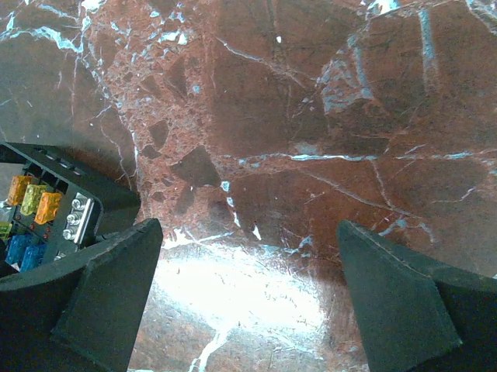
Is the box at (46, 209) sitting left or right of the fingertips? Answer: Left.
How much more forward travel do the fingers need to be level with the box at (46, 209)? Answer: About 22 millimeters.
